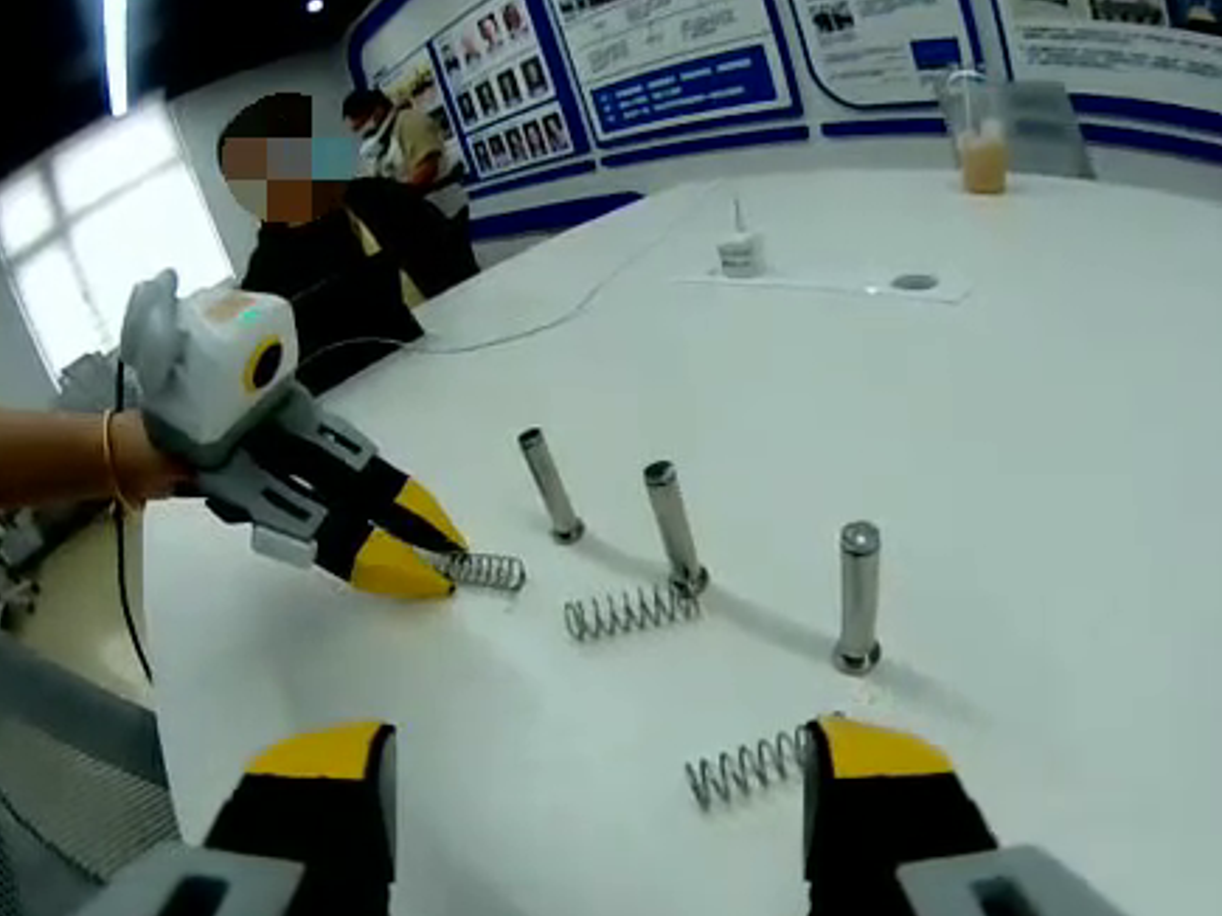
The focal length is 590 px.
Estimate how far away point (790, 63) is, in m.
1.849
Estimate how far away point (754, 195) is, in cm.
90.6
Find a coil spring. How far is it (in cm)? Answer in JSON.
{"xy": [627, 611], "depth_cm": 22.9}
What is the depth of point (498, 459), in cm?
37.5
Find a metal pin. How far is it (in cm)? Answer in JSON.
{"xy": [689, 577], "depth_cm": 23.0}
